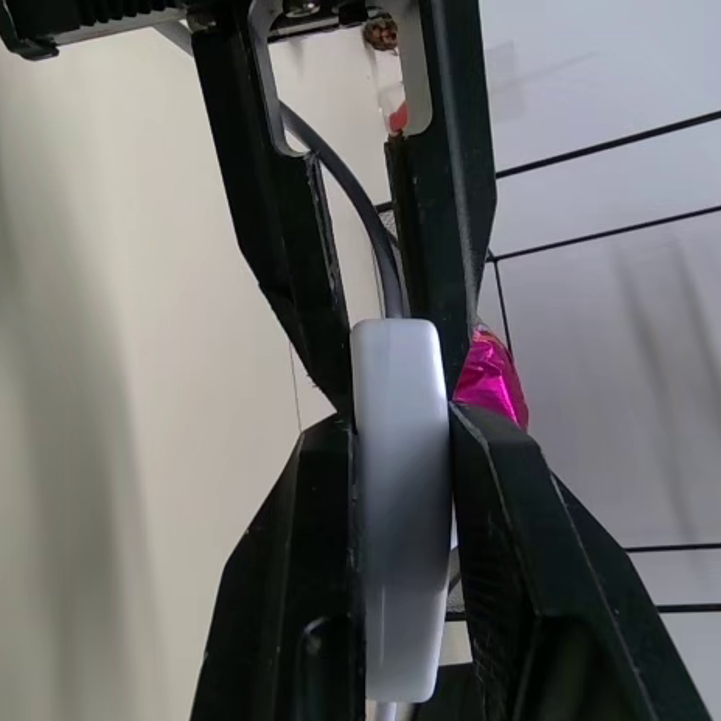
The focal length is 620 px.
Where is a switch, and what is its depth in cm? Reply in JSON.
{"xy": [401, 513], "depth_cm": 8.4}
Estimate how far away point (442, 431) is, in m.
0.09
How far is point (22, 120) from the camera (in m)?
0.18
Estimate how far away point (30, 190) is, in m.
0.17
